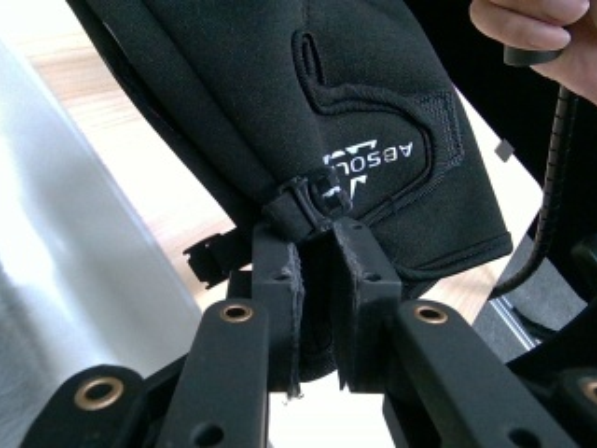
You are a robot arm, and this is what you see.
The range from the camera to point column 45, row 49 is 270 mm.
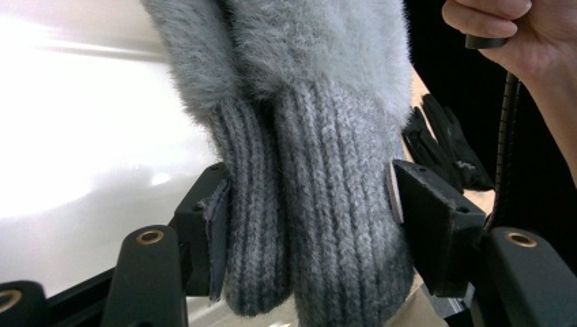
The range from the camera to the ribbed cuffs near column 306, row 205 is 75 mm.
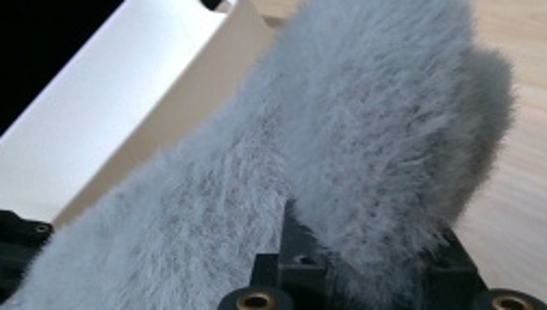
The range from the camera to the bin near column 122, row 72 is 500 mm.
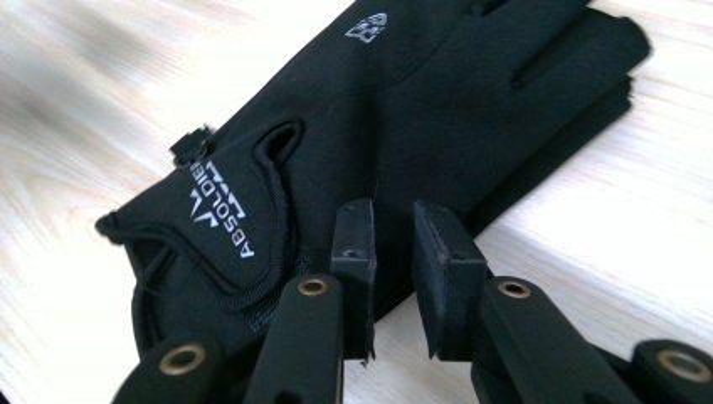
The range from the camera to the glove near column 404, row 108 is 111 mm.
